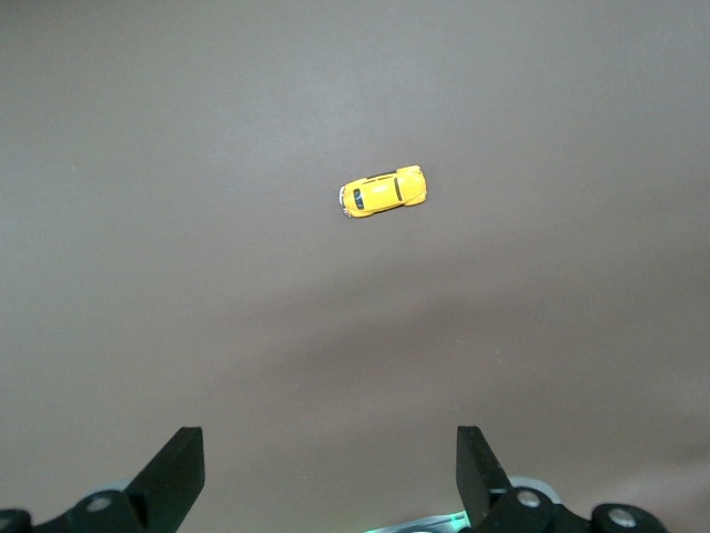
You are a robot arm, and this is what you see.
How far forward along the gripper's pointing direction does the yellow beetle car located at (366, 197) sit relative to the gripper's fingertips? 37.7 centimeters
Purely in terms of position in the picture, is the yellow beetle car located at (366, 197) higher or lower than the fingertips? higher
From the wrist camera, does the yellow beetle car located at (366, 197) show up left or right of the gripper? right
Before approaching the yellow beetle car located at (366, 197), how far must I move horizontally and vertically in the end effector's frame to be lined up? right by 2.0 centimeters, up by 12.1 centimeters
